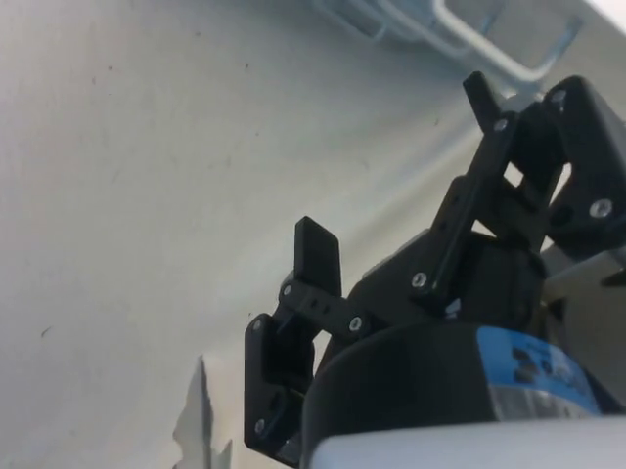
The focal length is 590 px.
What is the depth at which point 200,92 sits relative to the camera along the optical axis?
524 mm

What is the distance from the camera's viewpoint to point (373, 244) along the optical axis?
24.42 inches

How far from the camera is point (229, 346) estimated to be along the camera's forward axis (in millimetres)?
639

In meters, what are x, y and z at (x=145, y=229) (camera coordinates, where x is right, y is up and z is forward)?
(-0.161, 0.015, 0.567)

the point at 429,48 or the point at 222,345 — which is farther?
the point at 222,345

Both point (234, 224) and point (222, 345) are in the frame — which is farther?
point (222, 345)

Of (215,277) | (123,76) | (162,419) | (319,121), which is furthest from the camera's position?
(162,419)

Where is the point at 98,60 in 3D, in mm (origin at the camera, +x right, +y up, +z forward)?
(-180, 154, 498)

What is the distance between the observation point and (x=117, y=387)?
63.4 centimetres

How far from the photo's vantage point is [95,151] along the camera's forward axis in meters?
0.528

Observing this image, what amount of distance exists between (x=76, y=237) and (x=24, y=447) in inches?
10.10

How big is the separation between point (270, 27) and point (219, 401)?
396 millimetres

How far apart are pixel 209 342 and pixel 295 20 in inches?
13.13

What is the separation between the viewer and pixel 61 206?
54.3cm

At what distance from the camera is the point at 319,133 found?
55.9 centimetres

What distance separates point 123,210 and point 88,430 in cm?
26.0

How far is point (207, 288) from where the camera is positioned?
0.606 m

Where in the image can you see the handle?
(489,50)
